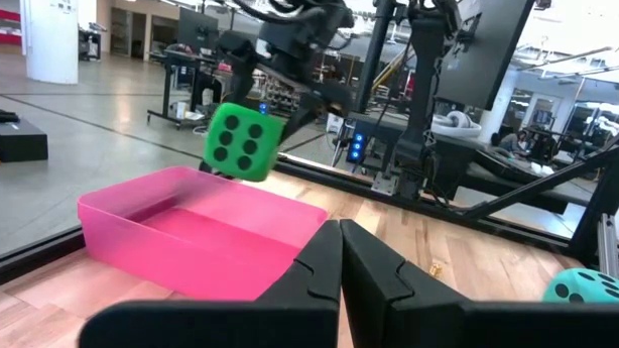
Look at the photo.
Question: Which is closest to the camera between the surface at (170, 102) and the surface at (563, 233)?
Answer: the surface at (563, 233)

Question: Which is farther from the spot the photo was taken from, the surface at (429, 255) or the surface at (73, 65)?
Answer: the surface at (73, 65)

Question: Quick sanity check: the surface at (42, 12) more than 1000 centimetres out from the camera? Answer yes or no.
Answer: no

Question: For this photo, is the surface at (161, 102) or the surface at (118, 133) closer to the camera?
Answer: the surface at (118, 133)

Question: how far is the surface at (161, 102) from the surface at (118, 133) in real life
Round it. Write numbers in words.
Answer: one hundred fifty-eight centimetres

